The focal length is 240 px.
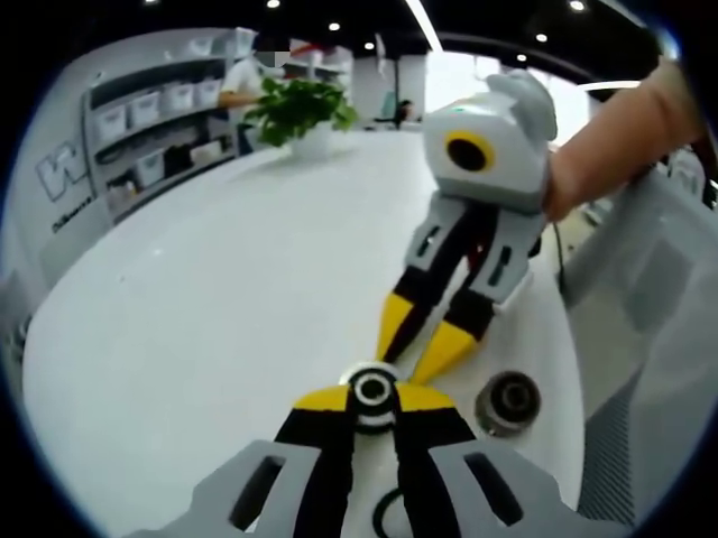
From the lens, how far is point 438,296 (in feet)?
0.527

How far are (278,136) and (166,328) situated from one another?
633 millimetres

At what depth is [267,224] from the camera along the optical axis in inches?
13.03

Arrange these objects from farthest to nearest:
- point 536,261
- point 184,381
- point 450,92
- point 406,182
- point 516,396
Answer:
1. point 450,92
2. point 406,182
3. point 536,261
4. point 184,381
5. point 516,396

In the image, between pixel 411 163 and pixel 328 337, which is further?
pixel 411 163

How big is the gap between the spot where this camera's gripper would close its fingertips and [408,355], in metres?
0.050

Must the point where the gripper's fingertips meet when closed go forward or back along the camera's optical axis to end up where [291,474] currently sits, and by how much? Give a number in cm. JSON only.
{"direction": "back", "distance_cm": 7.3}

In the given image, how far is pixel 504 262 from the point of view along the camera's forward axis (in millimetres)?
121

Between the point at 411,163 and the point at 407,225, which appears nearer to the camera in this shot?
the point at 407,225

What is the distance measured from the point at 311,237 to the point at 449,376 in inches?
8.85

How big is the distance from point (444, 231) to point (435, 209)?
0.81 inches

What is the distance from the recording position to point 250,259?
26.0 cm

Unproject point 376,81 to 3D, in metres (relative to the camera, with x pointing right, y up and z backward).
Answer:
(0.171, 3.776, -3.486)

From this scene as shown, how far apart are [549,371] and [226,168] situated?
1.151 metres

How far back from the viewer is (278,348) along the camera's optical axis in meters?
0.165

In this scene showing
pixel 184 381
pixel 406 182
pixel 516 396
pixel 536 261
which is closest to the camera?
pixel 516 396

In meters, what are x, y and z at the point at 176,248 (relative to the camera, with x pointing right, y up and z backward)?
(-0.318, 0.047, -0.304)

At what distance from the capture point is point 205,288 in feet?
0.725

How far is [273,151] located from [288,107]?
1.782 ft

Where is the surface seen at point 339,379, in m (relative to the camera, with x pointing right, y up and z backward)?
(-0.018, -0.067, -0.146)

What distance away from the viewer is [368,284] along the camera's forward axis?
0.716 feet

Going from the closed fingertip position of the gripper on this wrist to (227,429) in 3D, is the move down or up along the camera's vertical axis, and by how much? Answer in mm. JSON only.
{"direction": "down", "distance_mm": 41}

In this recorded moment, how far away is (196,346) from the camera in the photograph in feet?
0.530

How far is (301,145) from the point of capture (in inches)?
25.06

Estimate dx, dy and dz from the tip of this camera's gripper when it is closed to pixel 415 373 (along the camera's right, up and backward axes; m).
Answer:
(0.024, 0.003, -0.012)

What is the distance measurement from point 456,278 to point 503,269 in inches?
3.98

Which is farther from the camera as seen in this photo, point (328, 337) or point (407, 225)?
point (407, 225)
